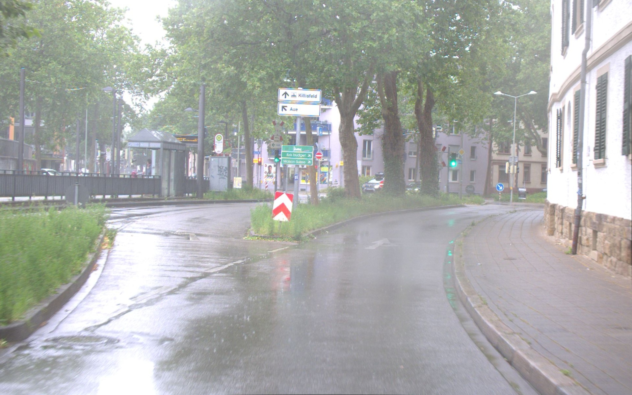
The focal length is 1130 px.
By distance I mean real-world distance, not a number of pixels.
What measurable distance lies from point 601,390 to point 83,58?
75.3m

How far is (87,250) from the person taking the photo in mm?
15845

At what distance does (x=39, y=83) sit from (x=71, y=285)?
66.8m

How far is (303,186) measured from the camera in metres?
30.4

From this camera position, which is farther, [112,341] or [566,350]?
[112,341]

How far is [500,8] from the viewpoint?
5788 cm

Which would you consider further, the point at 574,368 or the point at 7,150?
the point at 7,150

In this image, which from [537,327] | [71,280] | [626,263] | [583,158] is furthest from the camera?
[583,158]

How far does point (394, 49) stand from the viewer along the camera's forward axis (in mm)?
40471

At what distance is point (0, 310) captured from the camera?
10.6m

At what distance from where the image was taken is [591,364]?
872 centimetres

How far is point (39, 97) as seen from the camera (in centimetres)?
7843

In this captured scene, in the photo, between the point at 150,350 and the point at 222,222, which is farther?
the point at 222,222

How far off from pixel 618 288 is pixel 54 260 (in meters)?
7.74

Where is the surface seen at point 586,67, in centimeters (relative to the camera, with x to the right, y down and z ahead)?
(624, -285, 2579)

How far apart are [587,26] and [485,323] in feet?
46.5

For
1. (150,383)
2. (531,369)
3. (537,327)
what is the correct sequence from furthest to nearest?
(537,327) > (531,369) > (150,383)

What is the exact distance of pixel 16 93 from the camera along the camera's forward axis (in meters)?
78.8

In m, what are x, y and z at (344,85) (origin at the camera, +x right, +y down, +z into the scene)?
(1.09, -3.78, 39.79)

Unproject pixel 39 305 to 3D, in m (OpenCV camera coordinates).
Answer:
(-2.81, 1.14, 11.53)

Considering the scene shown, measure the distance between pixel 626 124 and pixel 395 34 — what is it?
1986cm

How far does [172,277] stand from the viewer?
1683cm

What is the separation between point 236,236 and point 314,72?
7481 mm
